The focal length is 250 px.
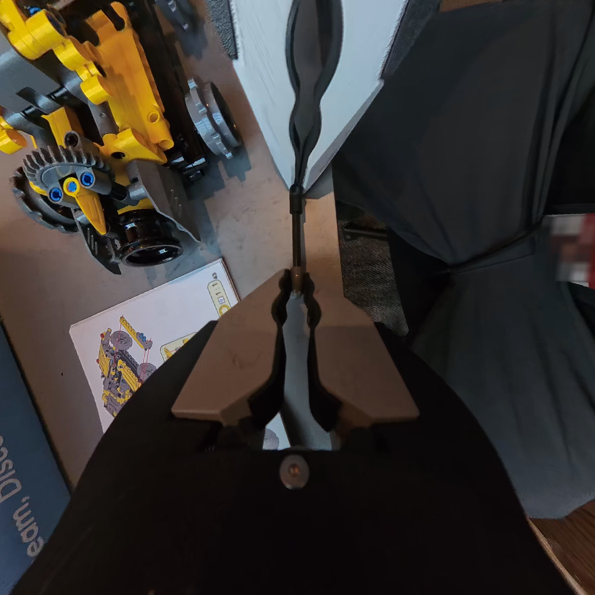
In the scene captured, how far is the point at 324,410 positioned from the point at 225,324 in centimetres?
4.7

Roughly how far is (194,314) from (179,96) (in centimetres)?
12.6

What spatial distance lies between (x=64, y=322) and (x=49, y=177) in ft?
0.414

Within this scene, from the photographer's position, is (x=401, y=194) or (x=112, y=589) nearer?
(x=112, y=589)

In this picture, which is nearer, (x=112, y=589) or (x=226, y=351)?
(x=112, y=589)

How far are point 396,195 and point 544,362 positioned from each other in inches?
8.24

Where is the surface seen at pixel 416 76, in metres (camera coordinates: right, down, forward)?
(0.110, -0.205, 0.231)

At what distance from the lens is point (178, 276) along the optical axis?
16.8 centimetres

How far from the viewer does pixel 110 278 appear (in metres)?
0.175

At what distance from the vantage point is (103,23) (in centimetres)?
12.4

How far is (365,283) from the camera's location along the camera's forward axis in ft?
2.667

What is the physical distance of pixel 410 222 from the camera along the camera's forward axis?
277mm

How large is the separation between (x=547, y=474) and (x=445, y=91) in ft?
1.178

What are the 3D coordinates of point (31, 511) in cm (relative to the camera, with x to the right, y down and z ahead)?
(-17.1, 13.8, 16.0)

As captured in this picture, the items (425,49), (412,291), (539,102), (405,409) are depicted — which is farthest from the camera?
(412,291)

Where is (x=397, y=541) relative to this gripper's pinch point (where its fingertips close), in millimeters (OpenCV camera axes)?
(17, 55, -111)

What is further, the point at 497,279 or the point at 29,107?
the point at 497,279

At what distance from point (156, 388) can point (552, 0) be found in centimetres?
38.3

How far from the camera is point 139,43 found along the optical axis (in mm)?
127

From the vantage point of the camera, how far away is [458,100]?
22.4 centimetres

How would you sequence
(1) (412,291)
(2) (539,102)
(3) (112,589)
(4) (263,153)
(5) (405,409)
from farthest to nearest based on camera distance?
(1) (412,291)
(2) (539,102)
(4) (263,153)
(5) (405,409)
(3) (112,589)

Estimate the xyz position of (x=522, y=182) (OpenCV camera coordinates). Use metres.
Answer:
(0.197, -0.101, 0.218)

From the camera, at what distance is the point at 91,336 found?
17.8cm

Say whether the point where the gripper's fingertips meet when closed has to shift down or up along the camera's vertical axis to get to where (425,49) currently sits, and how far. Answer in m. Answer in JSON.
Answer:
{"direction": "up", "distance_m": 0.211}

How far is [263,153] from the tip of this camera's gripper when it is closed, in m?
0.078

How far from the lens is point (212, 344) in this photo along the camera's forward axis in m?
0.085

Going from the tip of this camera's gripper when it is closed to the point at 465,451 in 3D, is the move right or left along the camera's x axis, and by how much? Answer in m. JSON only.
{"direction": "right", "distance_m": 0.038}
